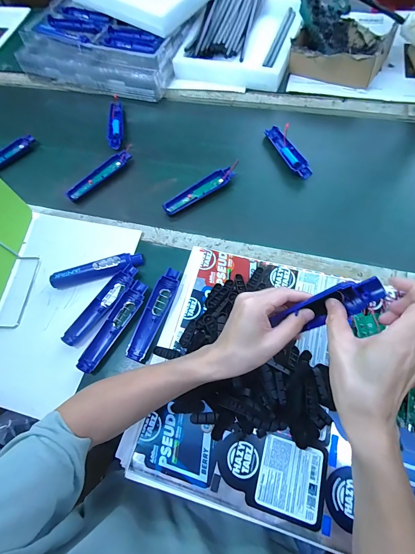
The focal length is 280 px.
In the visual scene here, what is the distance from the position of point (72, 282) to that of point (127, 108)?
0.507m

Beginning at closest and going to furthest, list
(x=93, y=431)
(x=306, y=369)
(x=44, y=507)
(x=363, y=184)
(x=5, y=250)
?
1. (x=44, y=507)
2. (x=93, y=431)
3. (x=306, y=369)
4. (x=5, y=250)
5. (x=363, y=184)

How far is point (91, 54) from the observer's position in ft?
2.532

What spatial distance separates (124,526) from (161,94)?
2.942 ft

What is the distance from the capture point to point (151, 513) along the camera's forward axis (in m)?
0.403

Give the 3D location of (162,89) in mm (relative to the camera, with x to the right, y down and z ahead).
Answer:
(-118, -494, 749)

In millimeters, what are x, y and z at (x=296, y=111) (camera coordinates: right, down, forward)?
(220, -410, 694)

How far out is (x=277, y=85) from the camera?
0.721 metres

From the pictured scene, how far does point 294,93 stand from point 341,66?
112 mm

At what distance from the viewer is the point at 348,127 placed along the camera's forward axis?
0.674m

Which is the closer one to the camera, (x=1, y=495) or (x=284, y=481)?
(x=1, y=495)

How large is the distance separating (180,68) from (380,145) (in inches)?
21.50

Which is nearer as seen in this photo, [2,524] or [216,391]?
[2,524]

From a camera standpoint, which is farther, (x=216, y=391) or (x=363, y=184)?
(x=363, y=184)

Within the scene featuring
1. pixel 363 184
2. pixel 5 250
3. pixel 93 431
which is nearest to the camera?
pixel 93 431

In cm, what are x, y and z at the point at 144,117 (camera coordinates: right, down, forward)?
(-16.2, -41.0, 72.8)

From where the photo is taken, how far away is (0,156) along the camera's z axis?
69.8 cm

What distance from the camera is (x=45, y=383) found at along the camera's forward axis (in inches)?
18.16

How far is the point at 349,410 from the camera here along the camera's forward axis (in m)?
0.243

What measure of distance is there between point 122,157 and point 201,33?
44.9 cm

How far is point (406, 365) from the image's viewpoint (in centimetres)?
22.6

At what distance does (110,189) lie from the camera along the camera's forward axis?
0.645 m

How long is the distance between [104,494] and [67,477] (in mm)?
183
